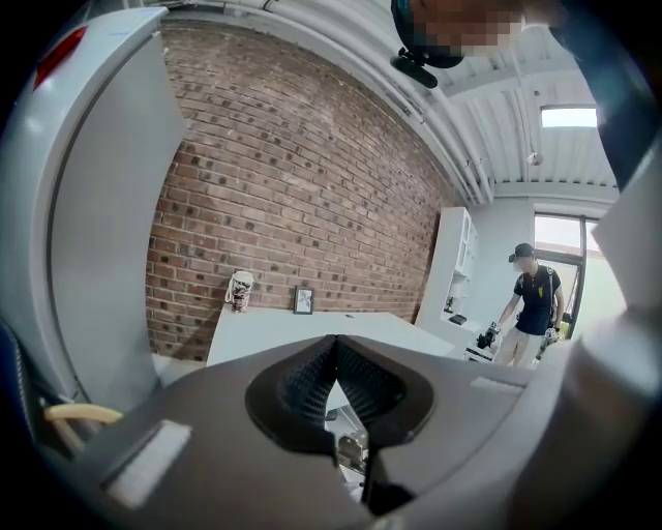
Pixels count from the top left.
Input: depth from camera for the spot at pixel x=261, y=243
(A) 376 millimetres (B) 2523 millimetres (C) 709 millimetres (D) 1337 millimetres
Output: (C)
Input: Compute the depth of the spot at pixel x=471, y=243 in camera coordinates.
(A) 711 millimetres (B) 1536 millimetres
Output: (B)
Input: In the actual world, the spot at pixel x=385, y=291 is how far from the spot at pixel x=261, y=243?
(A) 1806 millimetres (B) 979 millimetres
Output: (B)
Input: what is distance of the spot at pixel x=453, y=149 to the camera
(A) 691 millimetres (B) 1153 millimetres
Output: (B)
